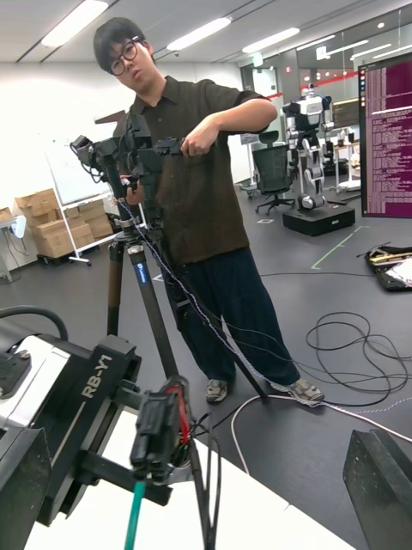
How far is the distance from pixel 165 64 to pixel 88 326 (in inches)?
184.49

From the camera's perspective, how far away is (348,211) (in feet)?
12.21

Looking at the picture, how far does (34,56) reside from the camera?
4.48 m

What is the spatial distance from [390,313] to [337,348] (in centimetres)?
51.2

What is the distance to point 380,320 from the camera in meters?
2.10

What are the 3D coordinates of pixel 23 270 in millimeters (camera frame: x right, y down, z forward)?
(-2596, -82, 4907)

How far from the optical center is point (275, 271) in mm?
3070

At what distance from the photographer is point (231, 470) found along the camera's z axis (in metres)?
0.56

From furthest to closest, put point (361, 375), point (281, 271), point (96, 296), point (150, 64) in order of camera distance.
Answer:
point (96, 296), point (281, 271), point (361, 375), point (150, 64)

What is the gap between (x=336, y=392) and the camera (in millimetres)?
1626

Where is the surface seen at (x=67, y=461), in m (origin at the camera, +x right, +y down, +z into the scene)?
(-0.079, 0.110, 0.198)

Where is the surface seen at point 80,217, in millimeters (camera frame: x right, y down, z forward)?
(-1757, -843, 4894)

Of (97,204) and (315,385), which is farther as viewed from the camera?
(97,204)

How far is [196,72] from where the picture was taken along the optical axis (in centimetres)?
570.5

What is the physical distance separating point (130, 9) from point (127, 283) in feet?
10.15

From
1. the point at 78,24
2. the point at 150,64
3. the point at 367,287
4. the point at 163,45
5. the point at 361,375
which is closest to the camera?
the point at 150,64

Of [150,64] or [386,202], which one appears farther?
[386,202]

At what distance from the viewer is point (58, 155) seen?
13.885 feet

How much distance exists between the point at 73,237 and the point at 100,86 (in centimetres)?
257.8

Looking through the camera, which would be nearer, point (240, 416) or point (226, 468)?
point (226, 468)

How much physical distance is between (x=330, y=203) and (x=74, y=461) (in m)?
4.38

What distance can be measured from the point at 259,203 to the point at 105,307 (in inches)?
123.94

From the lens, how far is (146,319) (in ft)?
9.23
